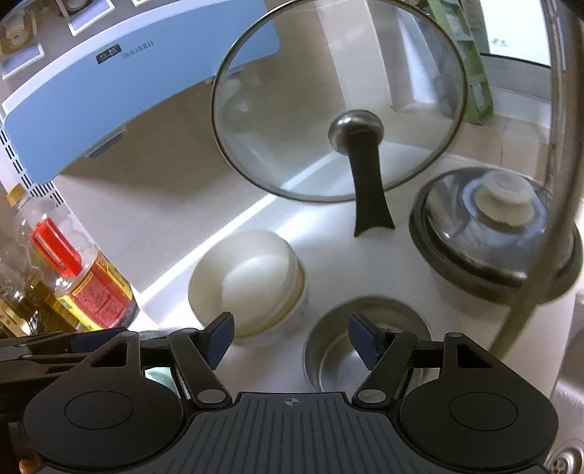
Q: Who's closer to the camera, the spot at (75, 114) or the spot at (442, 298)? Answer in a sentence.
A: Pretty sure it's the spot at (75, 114).
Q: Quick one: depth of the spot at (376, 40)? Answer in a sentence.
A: It's about 14 in away.
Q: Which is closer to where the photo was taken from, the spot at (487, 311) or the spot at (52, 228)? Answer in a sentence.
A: The closer one is the spot at (487, 311).
